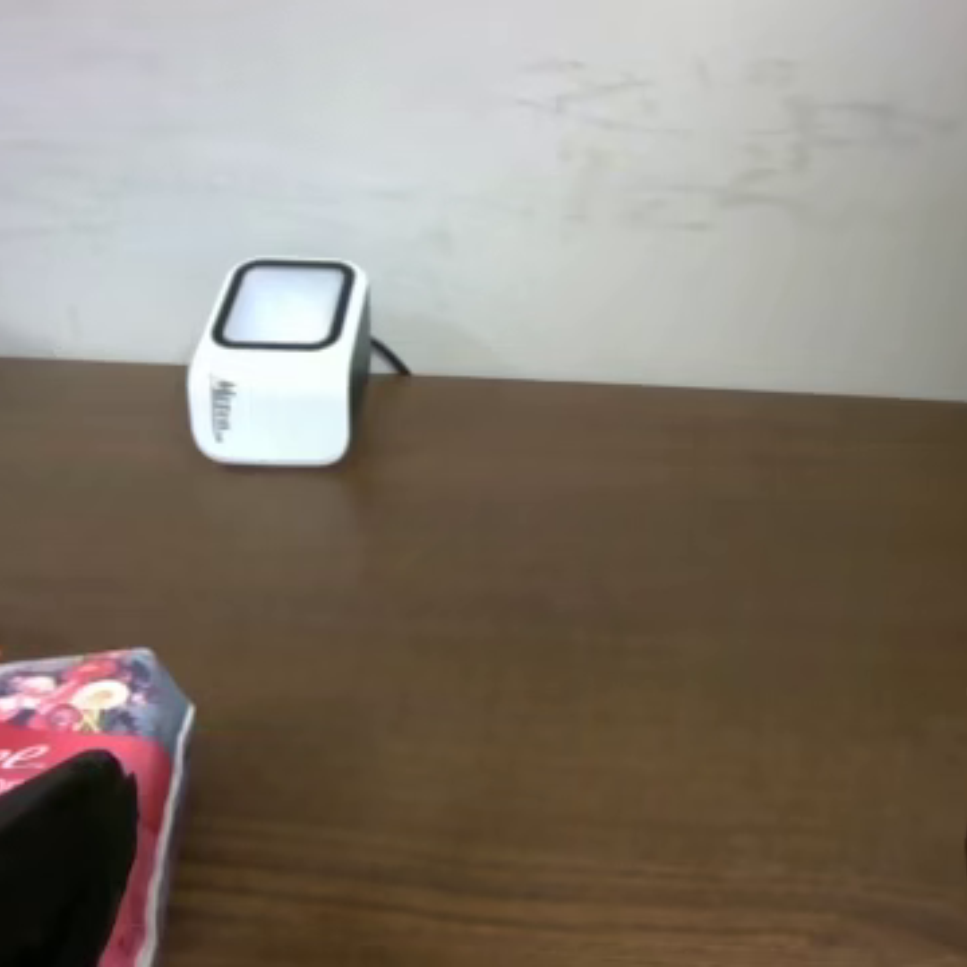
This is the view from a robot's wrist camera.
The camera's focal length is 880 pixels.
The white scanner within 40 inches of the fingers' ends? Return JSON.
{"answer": true}
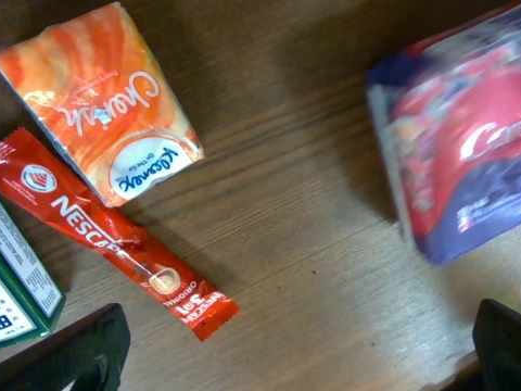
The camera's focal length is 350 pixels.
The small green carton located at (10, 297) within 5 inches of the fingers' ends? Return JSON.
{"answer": false}
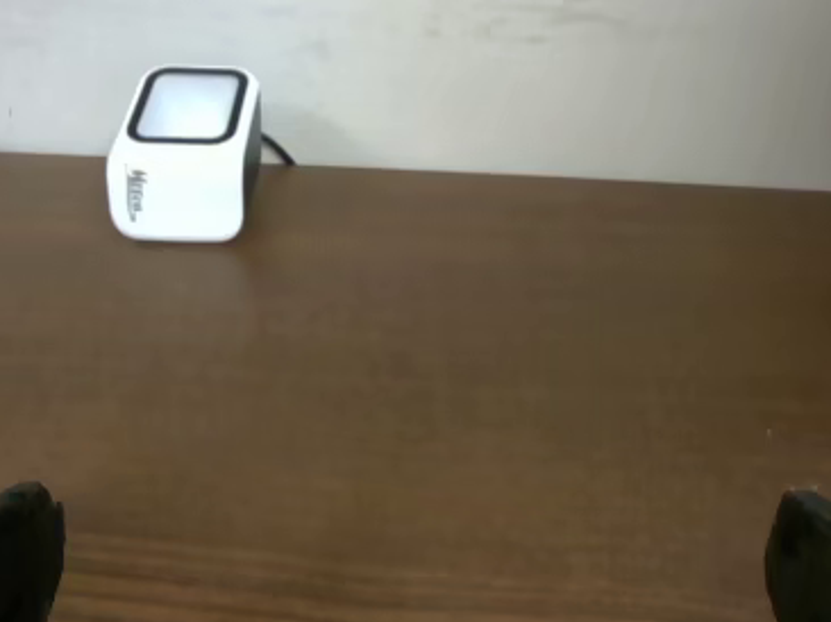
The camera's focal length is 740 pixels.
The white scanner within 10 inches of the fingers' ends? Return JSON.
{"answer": false}
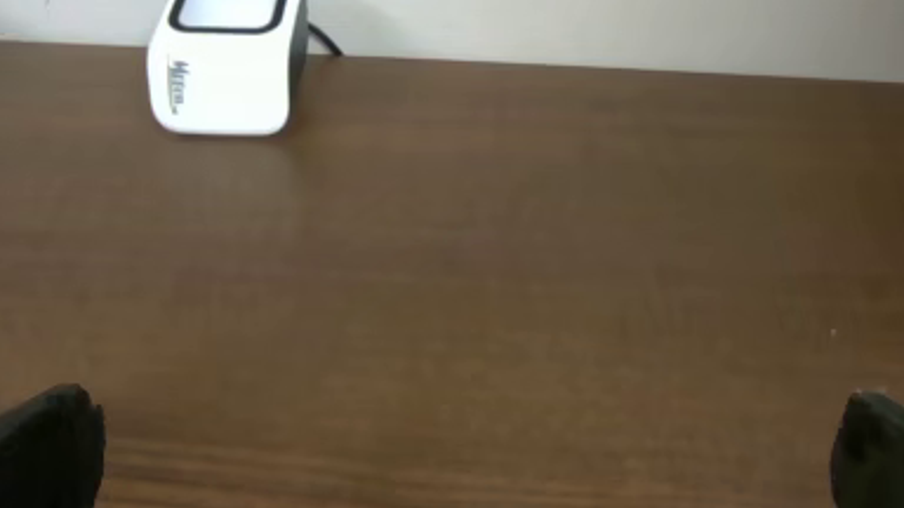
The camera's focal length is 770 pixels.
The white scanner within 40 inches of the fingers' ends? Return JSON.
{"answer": true}
